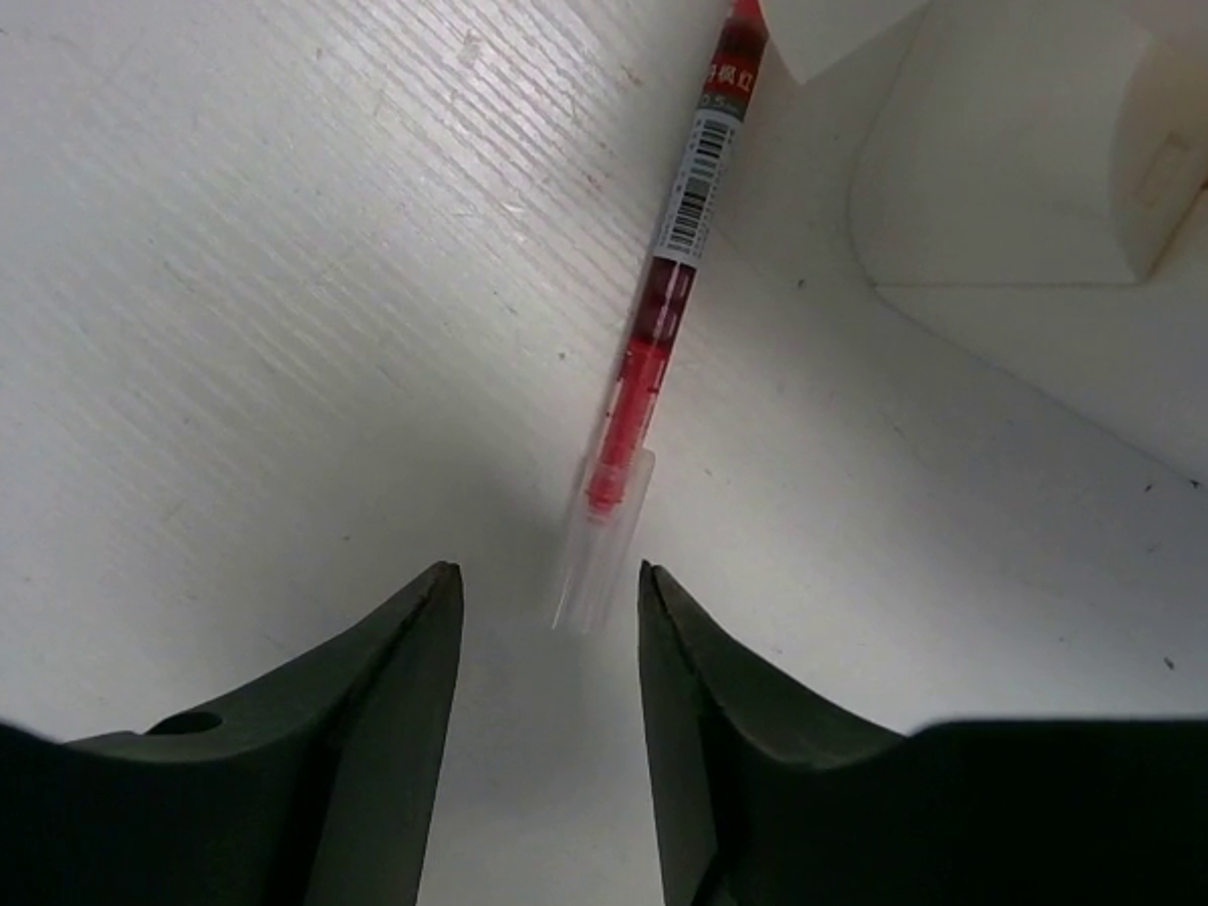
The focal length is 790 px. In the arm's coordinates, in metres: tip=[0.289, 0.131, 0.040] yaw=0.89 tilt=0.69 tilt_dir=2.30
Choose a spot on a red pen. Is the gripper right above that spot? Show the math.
Red pen: at (618, 469)
Spot straight below the gripper: (536, 541)
Gap right in the image ~ 0.018 m
Gap up in the image ~ 0.018 m
Image right, in the arm's axes = (cos(yaw), sin(yaw)) = (cos(0.89), sin(0.89)) = (0.629, 0.777)
Image up, in the arm's axes = (-sin(yaw), cos(yaw)) = (-0.777, 0.629)
Move = gap right * image right + gap up * image up = 0.018 * (0.629, 0.777) + 0.018 * (-0.777, 0.629) = (-0.003, 0.025) m
New position = tip + move = (0.289, 0.131) + (-0.003, 0.025) = (0.286, 0.156) m
Length of the move = sqrt((-0.003)**2 + 0.025**2) = 0.025 m
Lined up (within 0.02 m)? 0.025 >= 0.02, so no
